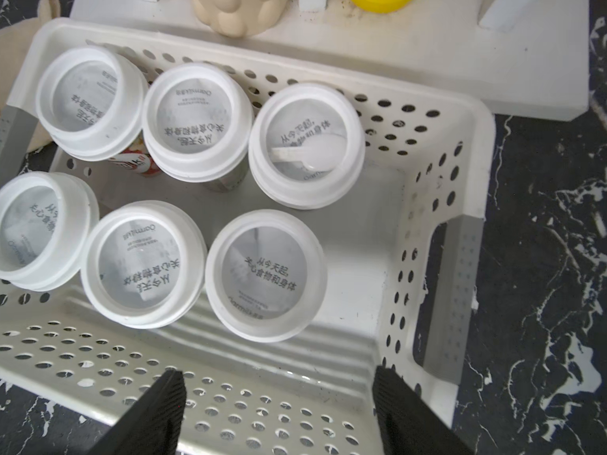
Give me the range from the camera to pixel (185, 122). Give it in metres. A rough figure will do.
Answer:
It's 0.17 m away.
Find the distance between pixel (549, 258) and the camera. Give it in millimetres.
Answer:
I'd say 230 mm.
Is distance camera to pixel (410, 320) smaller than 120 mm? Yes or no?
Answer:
No.
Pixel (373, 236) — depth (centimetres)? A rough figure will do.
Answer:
23 cm.
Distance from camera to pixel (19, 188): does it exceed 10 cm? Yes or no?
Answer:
Yes.
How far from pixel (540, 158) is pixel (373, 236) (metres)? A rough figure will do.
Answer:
Roughly 0.15 m.
